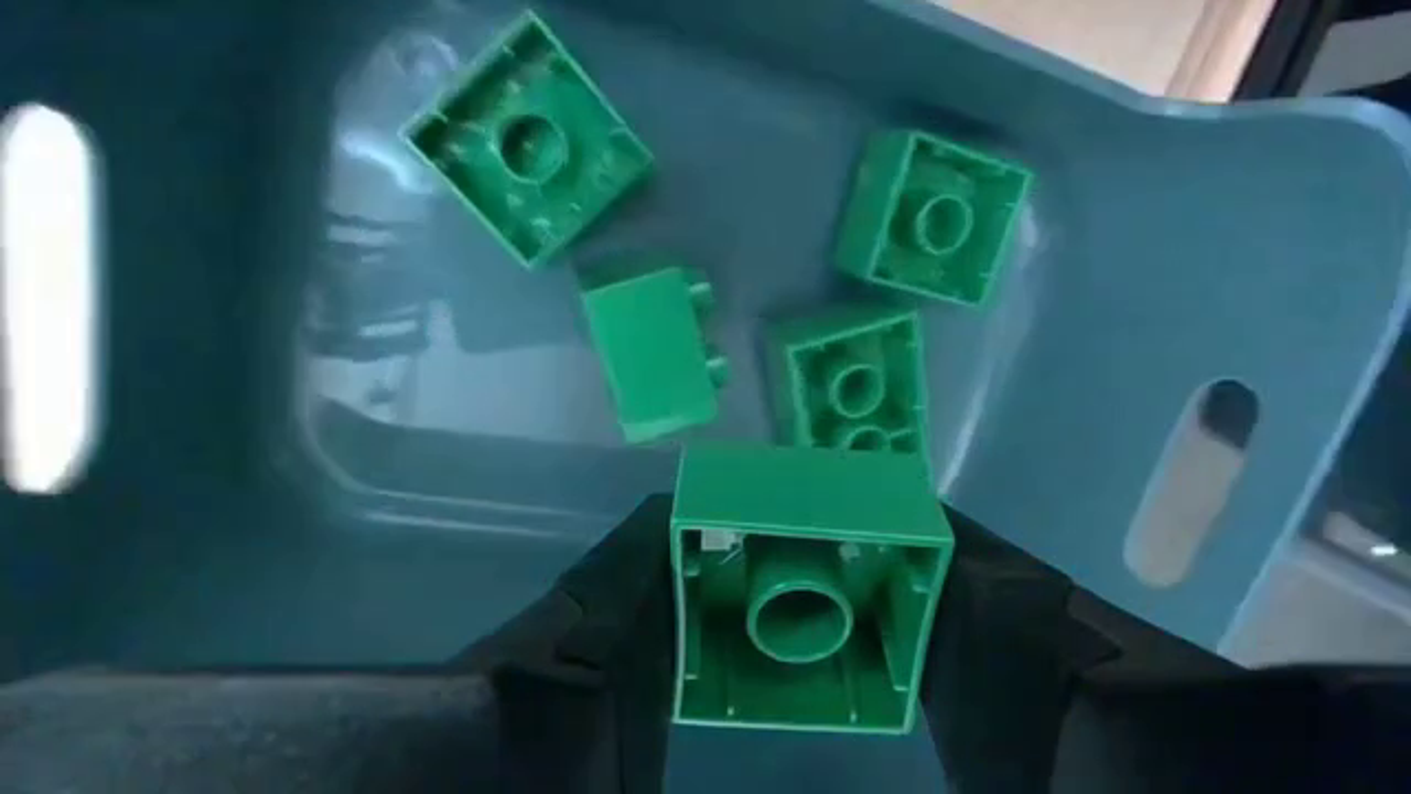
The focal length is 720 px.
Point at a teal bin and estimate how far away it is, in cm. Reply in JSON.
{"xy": [364, 464], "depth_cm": 16.8}
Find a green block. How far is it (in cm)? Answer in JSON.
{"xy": [810, 530], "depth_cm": 8.1}
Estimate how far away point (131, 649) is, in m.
0.107
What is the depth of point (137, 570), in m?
0.115
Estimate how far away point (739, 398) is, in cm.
18.8
